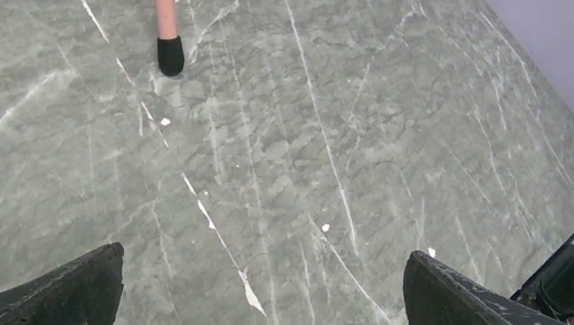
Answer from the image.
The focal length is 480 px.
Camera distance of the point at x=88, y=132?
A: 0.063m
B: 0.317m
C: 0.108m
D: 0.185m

B

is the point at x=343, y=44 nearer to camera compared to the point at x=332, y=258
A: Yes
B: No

B

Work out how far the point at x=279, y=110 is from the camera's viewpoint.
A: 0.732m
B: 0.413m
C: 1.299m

B

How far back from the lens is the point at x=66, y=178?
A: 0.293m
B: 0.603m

A

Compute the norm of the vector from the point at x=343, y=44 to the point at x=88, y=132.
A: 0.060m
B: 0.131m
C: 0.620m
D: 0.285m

D

